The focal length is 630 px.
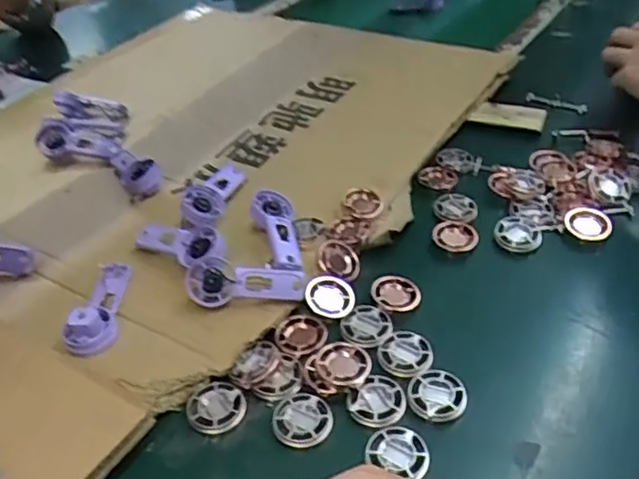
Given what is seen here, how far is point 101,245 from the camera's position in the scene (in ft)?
1.968

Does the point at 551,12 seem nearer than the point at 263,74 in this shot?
No

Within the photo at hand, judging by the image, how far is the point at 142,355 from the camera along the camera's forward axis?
0.470 m

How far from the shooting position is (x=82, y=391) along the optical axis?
1.431 feet

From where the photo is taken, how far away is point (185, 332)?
1.607 feet

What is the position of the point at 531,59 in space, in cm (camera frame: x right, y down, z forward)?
(31.6, -26.9, 93.0)

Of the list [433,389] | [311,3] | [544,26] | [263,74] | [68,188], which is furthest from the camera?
[311,3]

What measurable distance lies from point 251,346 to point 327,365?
6.3cm

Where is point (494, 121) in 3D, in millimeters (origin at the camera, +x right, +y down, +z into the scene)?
(199, -134, 709)

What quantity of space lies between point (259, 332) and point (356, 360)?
3.28 inches

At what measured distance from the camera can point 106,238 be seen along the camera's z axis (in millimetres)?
607

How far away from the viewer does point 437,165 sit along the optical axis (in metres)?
0.646

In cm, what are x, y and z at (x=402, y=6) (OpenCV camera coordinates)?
(13.5, -38.0, 102.1)

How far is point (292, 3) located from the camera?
3.641ft

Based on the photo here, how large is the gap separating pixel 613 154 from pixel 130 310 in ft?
1.659

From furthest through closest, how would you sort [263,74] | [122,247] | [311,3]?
[311,3]
[263,74]
[122,247]

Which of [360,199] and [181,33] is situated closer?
[360,199]

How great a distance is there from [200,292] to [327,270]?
107 millimetres

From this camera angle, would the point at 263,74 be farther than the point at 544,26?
No

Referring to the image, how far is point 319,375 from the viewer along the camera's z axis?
0.445m

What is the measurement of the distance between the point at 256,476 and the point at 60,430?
0.130 metres

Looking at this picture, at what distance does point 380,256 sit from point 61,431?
0.937ft

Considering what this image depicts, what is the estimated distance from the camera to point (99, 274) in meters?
0.544
